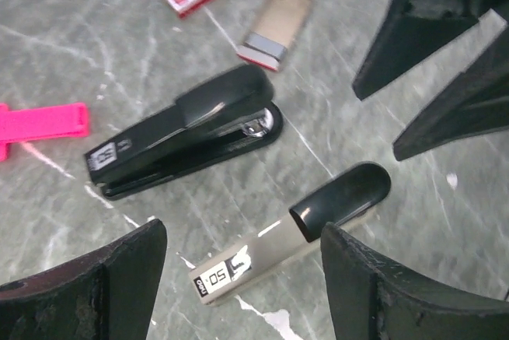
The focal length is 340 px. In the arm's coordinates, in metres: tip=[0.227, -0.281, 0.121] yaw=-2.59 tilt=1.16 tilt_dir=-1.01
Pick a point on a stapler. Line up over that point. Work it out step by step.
Stapler: pixel (221, 120)
Spot straight below the gripper: (249, 244)
Gap right in the picture ~ -0.019 m
Gap up in the picture ~ 0.081 m
Picture right, in the arm's axes = (cos(yaw), sin(yaw)) = (cos(-2.59), sin(-2.59)) = (-0.852, -0.524)
Picture up, in the arm's axes = (-sin(yaw), cos(yaw)) = (0.524, -0.852)
Move = gap right * picture right + gap up * picture up = -0.019 * (-0.852, -0.524) + 0.081 * (0.524, -0.852) = (0.059, -0.059) m
Goal = tip + move = (0.227, -0.281) + (0.059, -0.059) = (0.286, -0.340) m
Length of the move = sqrt(0.059**2 + (-0.059)**2) = 0.083 m
Lined up before moving (within 0.02 m)? 0.083 >= 0.02, so no
